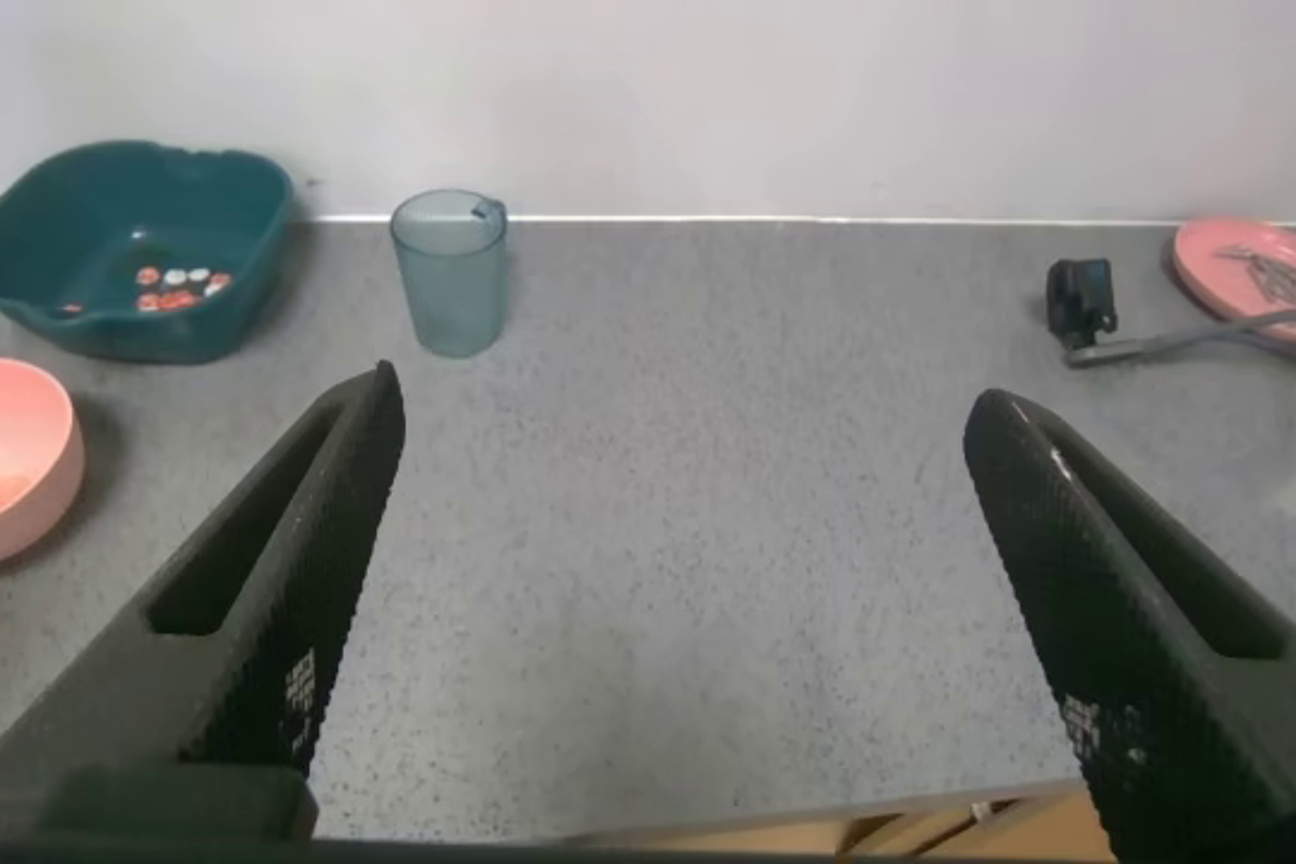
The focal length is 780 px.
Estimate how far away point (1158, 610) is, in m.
0.081
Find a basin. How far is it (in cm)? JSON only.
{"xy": [25, 229], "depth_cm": 59.7}
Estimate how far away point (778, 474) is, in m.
0.592
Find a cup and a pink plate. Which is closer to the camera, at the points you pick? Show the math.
Cup: at (447, 272), depth ≈ 55.9 cm
Pink plate: at (1273, 265), depth ≈ 80.5 cm
Depths: 55.9 < 80.5
Closer to the camera: cup
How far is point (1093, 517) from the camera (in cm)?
9.4
